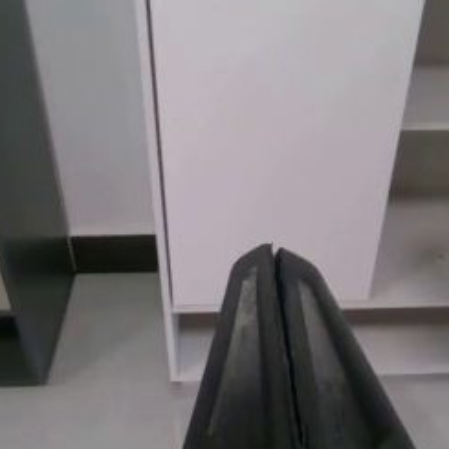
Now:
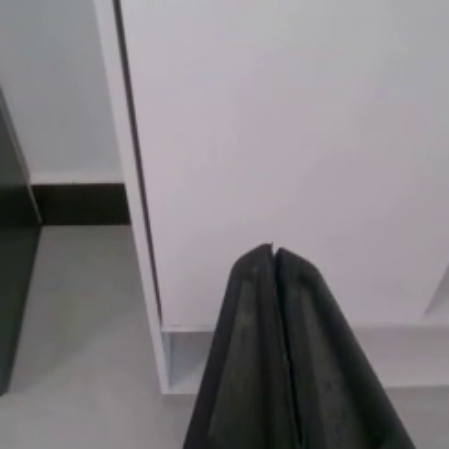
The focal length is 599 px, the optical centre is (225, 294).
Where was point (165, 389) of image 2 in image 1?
[174, 376]
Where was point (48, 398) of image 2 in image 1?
[79, 388]
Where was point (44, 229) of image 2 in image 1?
[77, 276]
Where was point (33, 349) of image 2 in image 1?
[68, 355]
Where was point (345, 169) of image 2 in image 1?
[296, 170]
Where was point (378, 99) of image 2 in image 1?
[311, 119]
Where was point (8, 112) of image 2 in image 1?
[58, 179]
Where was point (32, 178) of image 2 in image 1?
[71, 231]
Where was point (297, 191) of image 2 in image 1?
[266, 188]
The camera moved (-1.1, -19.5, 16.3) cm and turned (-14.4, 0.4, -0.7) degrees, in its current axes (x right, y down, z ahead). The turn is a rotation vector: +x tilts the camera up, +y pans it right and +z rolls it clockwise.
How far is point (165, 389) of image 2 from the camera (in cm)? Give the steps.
In image 1: (174, 376)
Lens distortion: small
Corrected for the turn = (174, 376) rotated by (14.4, -0.4, 0.7) degrees = (170, 224)
Disparity in y = 224 - 389 = -165 px
Pixels from centre = 224 - 294 = -70 px
Depth = (focal length * move down - pixels from centre * move ahead) / disparity = (599 * (-19.5) - (-70) * 16.3) / (-165) = (-11680.5 - (-1141)) / (-165) = -10539.5 / (-165) = 63.9 cm
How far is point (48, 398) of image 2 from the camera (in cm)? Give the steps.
In image 1: (79, 388)
Lens distortion: small
Corrected for the turn = (79, 388) rotated by (14.4, -0.4, 0.7) degrees = (75, 235)
Disparity in y = 235 - 398 = -163 px
Pixels from centre = 235 - 294 = -59 px
Depth = (focal length * move down - pixels from centre * move ahead) / disparity = (599 * (-19.5) - (-59) * 16.3) / (-163) = (-11680.5 - (-961.7)) / (-163) = -10718.8 / (-163) = 65.8 cm
